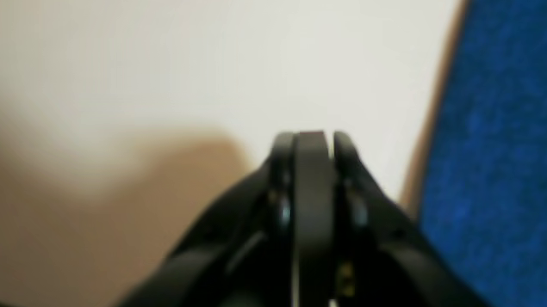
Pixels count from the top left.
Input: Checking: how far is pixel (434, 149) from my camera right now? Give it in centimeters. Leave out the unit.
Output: 14.4
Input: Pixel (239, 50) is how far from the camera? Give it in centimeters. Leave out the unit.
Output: 16.6
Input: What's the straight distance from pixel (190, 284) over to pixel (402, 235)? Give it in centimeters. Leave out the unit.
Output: 3.9
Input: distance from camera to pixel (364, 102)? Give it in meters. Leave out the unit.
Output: 0.152
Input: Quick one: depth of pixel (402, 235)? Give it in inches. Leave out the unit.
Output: 3.3
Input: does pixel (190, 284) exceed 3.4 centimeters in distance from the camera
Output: Yes
